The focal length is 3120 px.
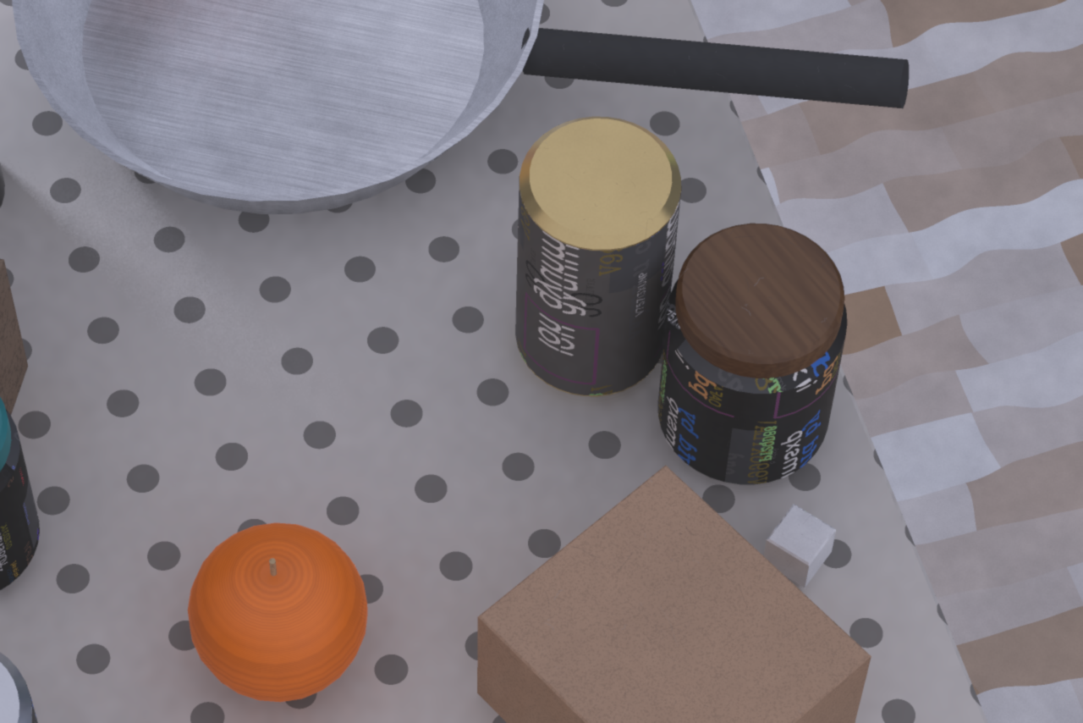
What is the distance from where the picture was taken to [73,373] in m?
1.35

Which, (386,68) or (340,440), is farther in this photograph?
(386,68)

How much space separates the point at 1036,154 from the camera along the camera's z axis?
2.38m

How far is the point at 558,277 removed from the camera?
1277mm

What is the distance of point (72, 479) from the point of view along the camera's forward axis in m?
1.33

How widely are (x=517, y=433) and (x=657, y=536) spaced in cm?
12.5

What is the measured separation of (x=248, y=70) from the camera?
56.59 inches

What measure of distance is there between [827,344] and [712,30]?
120.2 cm

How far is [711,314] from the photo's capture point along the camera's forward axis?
4.126ft

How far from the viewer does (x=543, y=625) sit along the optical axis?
1.22 m

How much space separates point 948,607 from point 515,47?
2.872ft

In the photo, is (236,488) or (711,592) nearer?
(711,592)

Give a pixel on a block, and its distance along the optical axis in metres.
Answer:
(799, 545), 1.293 metres

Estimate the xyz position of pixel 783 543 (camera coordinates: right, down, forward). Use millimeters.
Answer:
(100, 75, 1294)

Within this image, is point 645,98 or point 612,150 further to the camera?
point 645,98

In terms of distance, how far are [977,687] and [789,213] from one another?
1.335 ft

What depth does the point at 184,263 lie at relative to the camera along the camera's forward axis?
1.39m

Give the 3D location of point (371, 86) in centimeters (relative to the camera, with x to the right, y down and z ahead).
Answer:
(-7.8, -12.6, 143.4)
